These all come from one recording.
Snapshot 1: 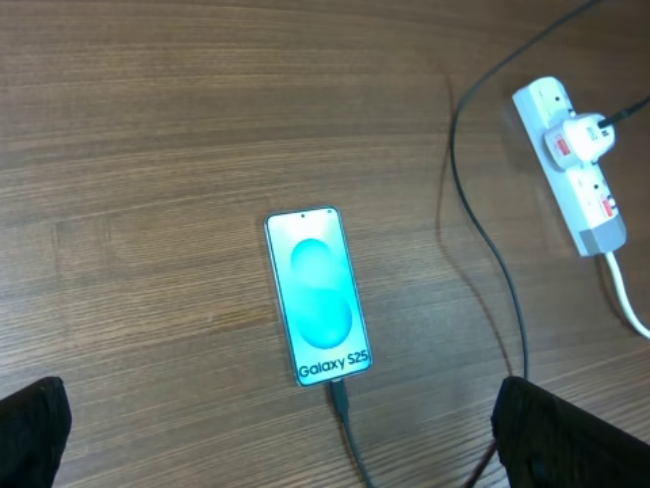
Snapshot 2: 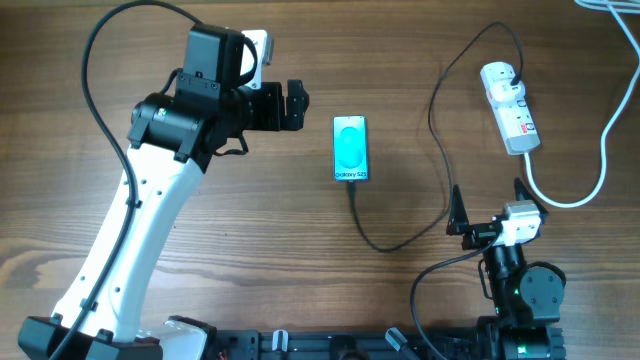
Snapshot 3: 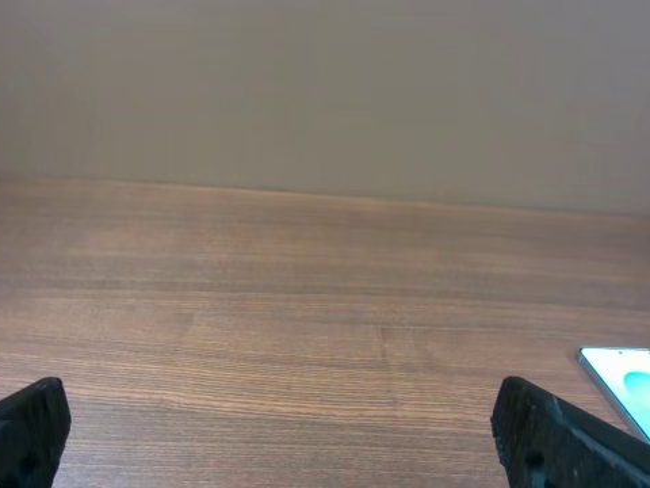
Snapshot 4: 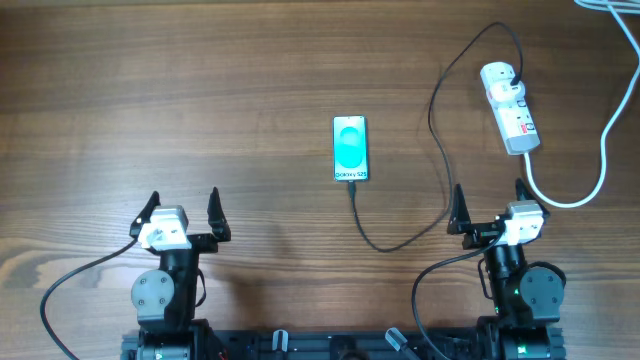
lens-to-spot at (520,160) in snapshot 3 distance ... 63.4 centimetres
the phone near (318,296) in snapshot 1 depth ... 37.8 centimetres
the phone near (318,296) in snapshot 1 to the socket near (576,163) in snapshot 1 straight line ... 31.8 centimetres
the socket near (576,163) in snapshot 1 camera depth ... 48.6 centimetres
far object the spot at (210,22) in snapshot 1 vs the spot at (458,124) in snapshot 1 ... the spot at (458,124) in snapshot 1
